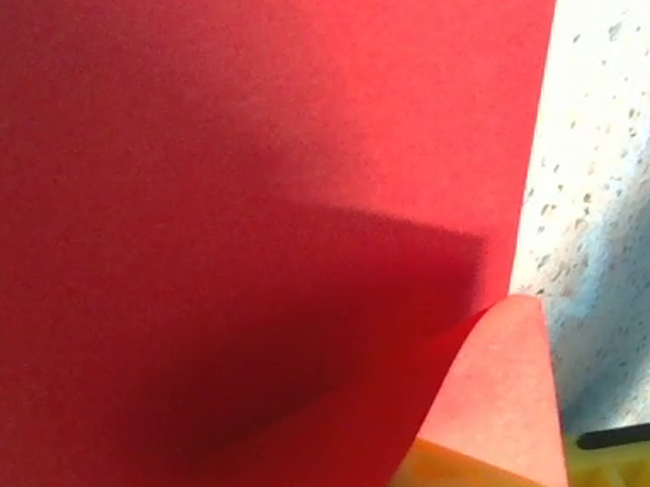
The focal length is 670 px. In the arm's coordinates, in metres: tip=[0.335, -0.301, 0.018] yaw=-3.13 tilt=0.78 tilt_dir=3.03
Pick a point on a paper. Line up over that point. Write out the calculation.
Paper: pixel (177, 237)
Going straight down, the gripper lands at: (338, 447)
Gap right in the image ~ -0.019 m
Gap up in the image ~ 0.045 m
Image right, in the arm's axes = (cos(yaw), sin(yaw)) = (cos(-3.13), sin(-3.13)) = (-1.000, -0.012)
Image up, in the arm's axes = (-sin(yaw), cos(yaw)) = (0.012, -1.000)
Move = gap right * image right + gap up * image up = -0.019 * (-1.000, -0.012) + 0.045 * (0.012, -1.000) = (0.020, -0.045) m
Goal = tip + move = (0.335, -0.301) + (0.020, -0.045) = (0.355, -0.346) m
Distance to move = sqrt(0.020**2 + (-0.045)**2) = 0.049 m
Lined up before the move (within 0.02 m)? 0.049 >= 0.02, so no
